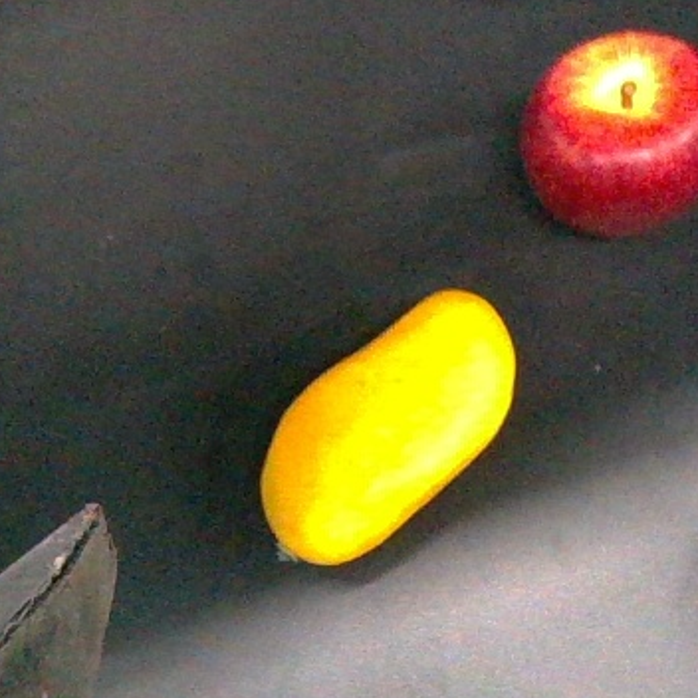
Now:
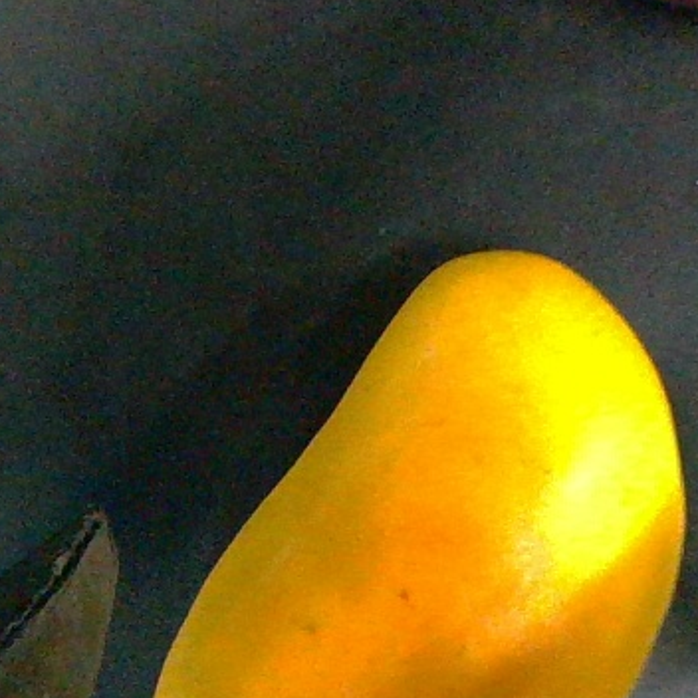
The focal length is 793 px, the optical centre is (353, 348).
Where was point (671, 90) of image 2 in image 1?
[558, 260]
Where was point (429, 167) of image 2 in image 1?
[446, 267]
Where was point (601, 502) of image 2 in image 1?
[475, 370]
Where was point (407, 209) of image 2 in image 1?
[431, 281]
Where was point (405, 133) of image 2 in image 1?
[439, 250]
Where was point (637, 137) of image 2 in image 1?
[539, 276]
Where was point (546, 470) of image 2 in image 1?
[458, 354]
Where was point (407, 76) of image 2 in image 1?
[446, 227]
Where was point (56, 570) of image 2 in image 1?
on the gripper
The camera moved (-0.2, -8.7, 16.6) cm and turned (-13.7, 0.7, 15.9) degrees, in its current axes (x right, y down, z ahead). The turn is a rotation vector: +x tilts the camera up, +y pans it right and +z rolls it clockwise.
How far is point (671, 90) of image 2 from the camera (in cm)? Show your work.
Match in image 1: (558, 260)
Lens distortion: small
Corrected for the turn = (558, 260) rotated by (13.7, -0.7, -15.9) degrees = (500, 5)
Shift in x = 500 − 671 = -171 px
Pixels from centre = 500 − 353 = 147 px
Depth = (focal length × move right − pixels from centre × move ahead) ÷ shift = (793 × (-0.2) − 147 × 16.6) ÷ (-171) = (-158.6 − 2440.2) ÷ (-171) = -2598.8 ÷ (-171) = 15.2 cm
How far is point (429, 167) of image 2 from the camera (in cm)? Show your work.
Match in image 1: (446, 267)
Lens distortion: small
Corrected for the turn = (446, 267) rotated by (13.7, -0.7, -15.9) degrees = (387, 46)
Shift in y = 46 − 167 = -121 px
Pixels from centre = 46 − 348 = -302 px
Depth = (focal length × move down − pixels from centre × move ahead) ÷ shift = (793 × (-8.7) − (-302) × 16.6) ÷ (-121) = (-6899.1 − (-5013.2)) ÷ (-121) = -1885.9 ÷ (-121) = 15.6 cm
